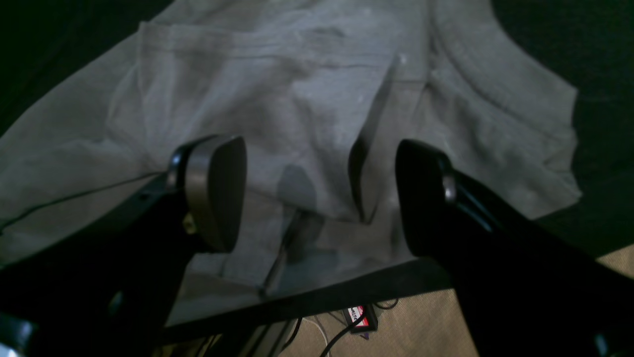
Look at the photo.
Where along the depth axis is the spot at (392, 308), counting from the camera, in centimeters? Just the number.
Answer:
92.4
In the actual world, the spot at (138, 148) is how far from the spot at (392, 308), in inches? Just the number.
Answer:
37.2
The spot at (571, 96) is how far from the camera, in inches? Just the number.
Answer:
5.9
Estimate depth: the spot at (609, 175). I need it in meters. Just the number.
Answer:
0.151
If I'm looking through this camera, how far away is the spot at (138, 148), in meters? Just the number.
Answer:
0.197
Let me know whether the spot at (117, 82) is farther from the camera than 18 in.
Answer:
no
